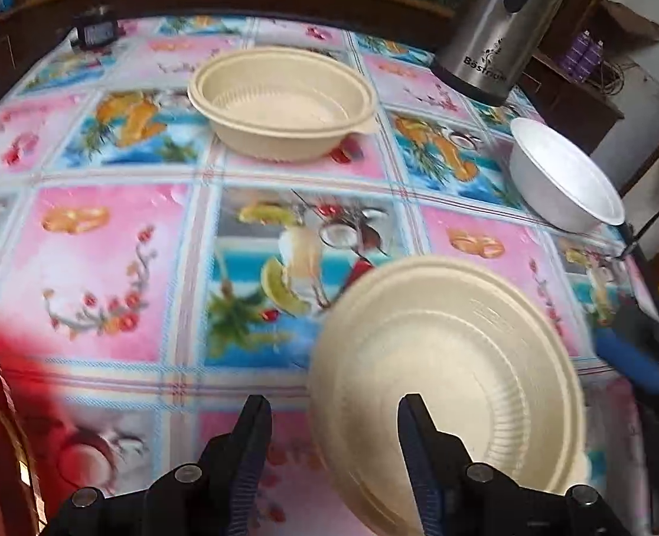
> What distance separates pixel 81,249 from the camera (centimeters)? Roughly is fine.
19 cm, roughly.
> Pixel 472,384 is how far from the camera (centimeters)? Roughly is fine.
About 18 cm.
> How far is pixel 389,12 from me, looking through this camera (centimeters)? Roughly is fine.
Its depth is about 98 cm.
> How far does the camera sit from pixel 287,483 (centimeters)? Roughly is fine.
It's roughly 14 cm from the lens.
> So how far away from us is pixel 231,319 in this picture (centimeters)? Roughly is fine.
19 cm.
